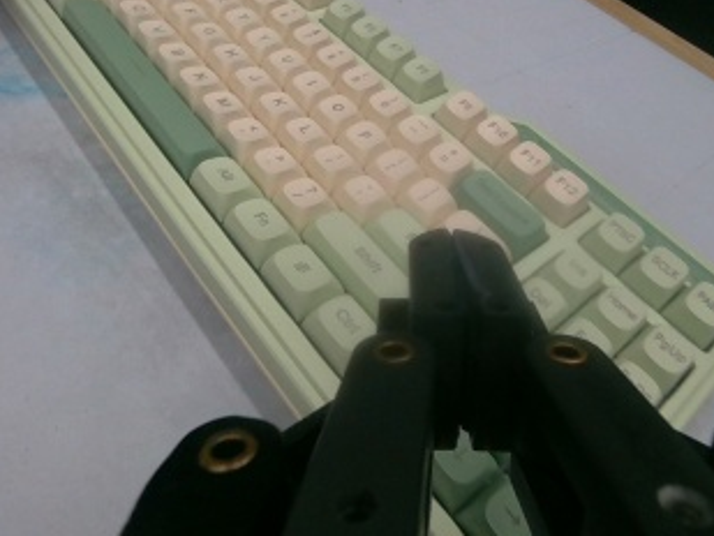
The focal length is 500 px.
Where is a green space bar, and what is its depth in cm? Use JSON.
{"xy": [186, 139], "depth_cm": 18.0}
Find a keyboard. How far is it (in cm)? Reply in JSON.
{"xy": [303, 149], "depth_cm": 18.9}
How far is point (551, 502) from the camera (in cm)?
6.6
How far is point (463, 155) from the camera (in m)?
0.197
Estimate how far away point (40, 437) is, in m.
0.137
